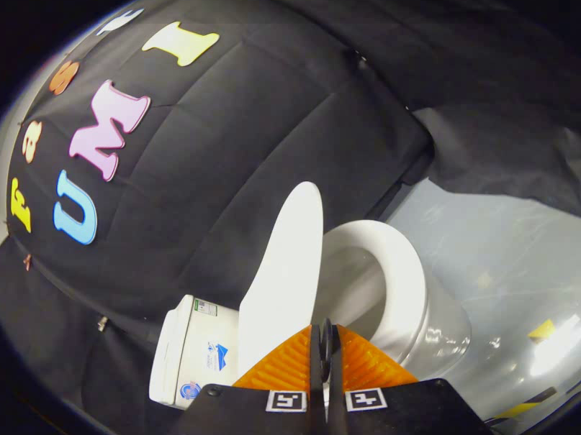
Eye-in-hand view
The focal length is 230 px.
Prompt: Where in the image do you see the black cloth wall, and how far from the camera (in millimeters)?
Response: (260, 109), 686 mm

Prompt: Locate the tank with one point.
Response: (195, 351)

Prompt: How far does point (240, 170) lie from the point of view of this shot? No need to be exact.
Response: ~783 mm

